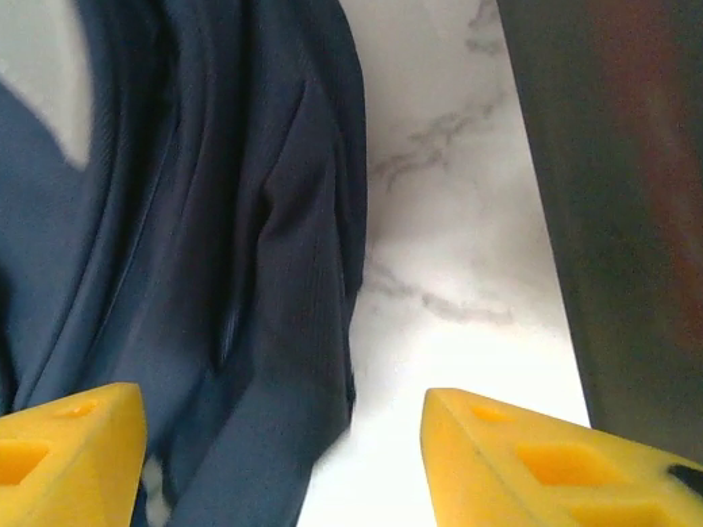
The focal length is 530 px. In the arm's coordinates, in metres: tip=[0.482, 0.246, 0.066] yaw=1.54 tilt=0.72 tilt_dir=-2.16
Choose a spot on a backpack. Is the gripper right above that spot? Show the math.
Backpack: at (107, 149)
Spot straight below the gripper: (396, 332)
Gap right in the image ≈ -0.039 m
Gap up in the image ≈ 0.045 m
Image right, in the arm's axes = (cos(yaw), sin(yaw)) = (cos(1.54), sin(1.54)) = (0.031, 1.000)
Image up, in the arm's axes = (-sin(yaw), cos(yaw)) = (-1.000, 0.031)
Move = gap right * image right + gap up * image up = -0.039 * (0.031, 1.000) + 0.045 * (-1.000, 0.031) = (-0.046, -0.038) m
Goal = tip + move = (0.482, 0.246) + (-0.046, -0.038) = (0.436, 0.208) m
Length of the move = sqrt((-0.046)^2 + (-0.038)^2) = 0.060 m
Lined up (within 0.02 m)? 0.060 >= 0.02, so no
